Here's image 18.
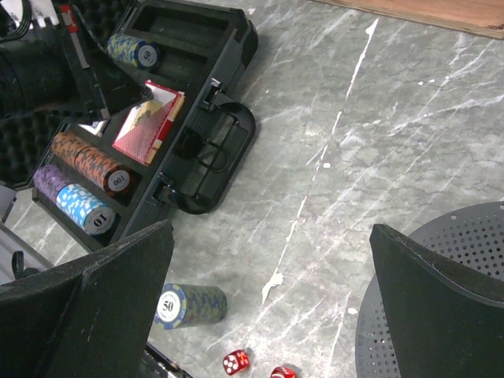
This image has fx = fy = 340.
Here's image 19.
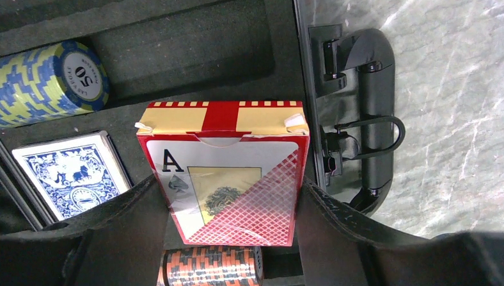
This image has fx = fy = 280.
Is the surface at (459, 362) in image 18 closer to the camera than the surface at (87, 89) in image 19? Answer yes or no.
yes

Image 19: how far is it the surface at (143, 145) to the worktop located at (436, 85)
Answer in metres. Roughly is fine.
0.20

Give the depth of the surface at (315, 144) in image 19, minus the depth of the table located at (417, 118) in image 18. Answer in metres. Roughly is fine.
-0.15

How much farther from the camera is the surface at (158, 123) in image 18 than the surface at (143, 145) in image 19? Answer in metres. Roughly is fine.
0.29

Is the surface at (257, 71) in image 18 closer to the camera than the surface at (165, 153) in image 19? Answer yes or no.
no

